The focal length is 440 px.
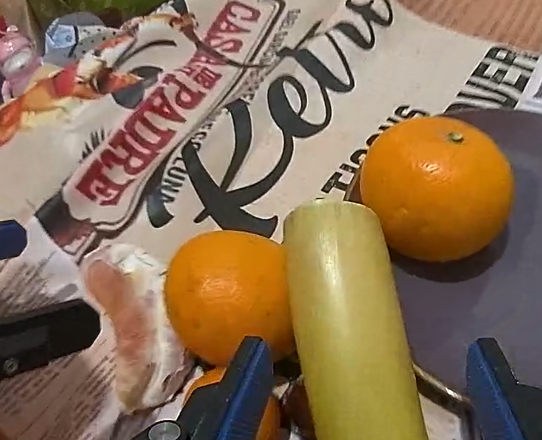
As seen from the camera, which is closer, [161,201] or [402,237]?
[402,237]

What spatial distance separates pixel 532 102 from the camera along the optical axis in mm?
265

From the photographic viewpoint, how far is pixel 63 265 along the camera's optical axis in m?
0.242

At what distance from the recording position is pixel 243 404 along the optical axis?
0.094 meters

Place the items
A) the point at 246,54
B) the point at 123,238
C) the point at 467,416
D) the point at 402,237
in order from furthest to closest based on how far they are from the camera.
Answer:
the point at 246,54 → the point at 123,238 → the point at 402,237 → the point at 467,416

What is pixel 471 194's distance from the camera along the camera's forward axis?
0.156 metres

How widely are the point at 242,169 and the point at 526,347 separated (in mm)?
181

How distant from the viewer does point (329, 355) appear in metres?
0.128

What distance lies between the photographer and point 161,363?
17.6 cm

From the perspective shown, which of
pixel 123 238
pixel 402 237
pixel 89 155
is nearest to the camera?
pixel 402 237

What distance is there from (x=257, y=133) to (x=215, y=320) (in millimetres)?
160

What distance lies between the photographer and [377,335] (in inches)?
4.95

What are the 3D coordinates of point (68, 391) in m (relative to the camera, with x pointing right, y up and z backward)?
(-0.104, -0.081, -0.191)

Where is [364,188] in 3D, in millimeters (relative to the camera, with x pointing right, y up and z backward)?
(40, 14, -189)

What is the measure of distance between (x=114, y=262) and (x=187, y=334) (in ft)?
0.257

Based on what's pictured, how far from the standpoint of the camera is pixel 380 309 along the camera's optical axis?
12.9 cm

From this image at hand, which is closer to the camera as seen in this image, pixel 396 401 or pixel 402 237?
pixel 396 401

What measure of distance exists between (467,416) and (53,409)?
18.8 cm

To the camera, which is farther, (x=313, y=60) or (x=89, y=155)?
(x=313, y=60)

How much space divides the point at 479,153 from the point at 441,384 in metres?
0.093

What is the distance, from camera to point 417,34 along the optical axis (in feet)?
1.101

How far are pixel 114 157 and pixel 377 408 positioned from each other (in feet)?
0.780

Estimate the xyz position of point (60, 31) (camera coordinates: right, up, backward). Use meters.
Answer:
(-0.343, 0.289, -0.589)
